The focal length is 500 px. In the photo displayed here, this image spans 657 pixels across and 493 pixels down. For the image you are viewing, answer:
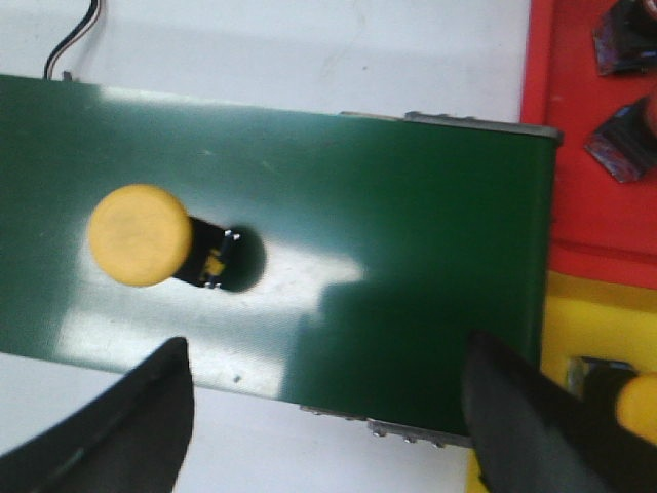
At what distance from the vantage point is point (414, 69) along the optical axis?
0.33 m

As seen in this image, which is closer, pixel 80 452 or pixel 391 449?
pixel 80 452

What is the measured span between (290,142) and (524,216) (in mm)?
121

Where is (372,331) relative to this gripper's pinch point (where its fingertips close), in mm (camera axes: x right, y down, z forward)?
(20, 15, 128)

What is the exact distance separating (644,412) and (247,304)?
0.18 metres

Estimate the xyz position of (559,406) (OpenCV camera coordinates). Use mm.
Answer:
(38, 28, 82)

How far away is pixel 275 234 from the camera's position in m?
0.25

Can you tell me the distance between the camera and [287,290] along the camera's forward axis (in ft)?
0.82

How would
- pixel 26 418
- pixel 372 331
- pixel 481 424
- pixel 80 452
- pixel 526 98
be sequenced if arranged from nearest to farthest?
pixel 80 452, pixel 481 424, pixel 372 331, pixel 526 98, pixel 26 418

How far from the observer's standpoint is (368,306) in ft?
0.81

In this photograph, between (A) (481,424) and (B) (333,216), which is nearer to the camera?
(A) (481,424)

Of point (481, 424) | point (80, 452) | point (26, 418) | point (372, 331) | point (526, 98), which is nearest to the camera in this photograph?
point (80, 452)

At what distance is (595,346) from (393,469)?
5.47 inches

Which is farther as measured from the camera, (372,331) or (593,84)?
(593,84)

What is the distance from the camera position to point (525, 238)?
0.806 ft

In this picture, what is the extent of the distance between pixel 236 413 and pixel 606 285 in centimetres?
22.7

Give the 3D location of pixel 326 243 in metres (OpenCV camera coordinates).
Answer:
(0.001, 0.005, 0.252)

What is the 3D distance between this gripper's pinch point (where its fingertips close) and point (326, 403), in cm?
13.4

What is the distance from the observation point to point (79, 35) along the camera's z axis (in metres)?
0.34

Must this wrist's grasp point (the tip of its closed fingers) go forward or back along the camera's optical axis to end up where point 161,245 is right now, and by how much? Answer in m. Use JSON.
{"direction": "forward", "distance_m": 0.061}

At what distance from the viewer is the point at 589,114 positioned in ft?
1.05

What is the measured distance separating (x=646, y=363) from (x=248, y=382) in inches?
9.01

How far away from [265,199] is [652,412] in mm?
201

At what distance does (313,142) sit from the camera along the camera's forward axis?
258 millimetres

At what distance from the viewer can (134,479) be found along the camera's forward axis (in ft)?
0.27

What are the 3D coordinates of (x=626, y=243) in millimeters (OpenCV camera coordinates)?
(181, 6, 306)

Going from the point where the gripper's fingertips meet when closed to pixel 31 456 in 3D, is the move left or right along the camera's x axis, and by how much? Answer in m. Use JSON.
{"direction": "left", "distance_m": 0.043}
